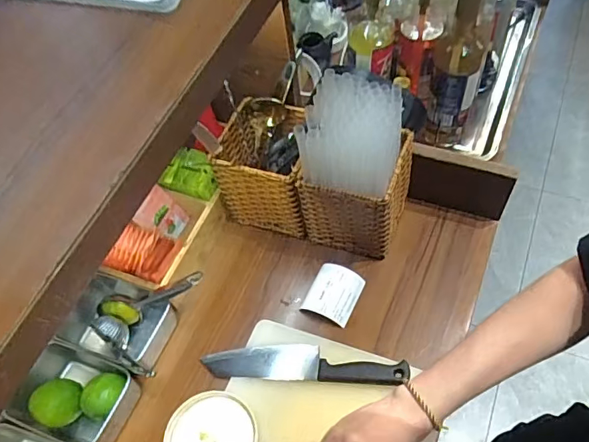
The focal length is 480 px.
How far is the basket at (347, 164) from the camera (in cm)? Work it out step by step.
Opposite edges: (360, 71), (339, 250)
Actual span across the line of sight ≈ 24.5 cm
Span in pixels = √((360 - 339)² + (250 - 71)²) = 180 px
Depth = focal length · actual span / span in pixels = 480 · 24.5 / 180 = 65.3 cm
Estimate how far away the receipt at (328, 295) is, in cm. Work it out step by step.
Opposite edges: (345, 267), (321, 318)
Actual span across the line of sight ≈ 8.2 cm
Span in pixels = √((345 - 321)² + (318 - 267)²) = 56 px
Depth = focal length · actual span / span in pixels = 480 · 8.2 / 56 = 70.3 cm
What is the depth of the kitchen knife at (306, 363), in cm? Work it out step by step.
Opposite edges: (201, 359), (409, 368)
Actual span across the line of sight ≈ 27.6 cm
Span in pixels = √((409 - 201)² + (368 - 359)²) = 208 px
Depth = focal length · actual span / span in pixels = 480 · 27.6 / 208 = 63.7 cm
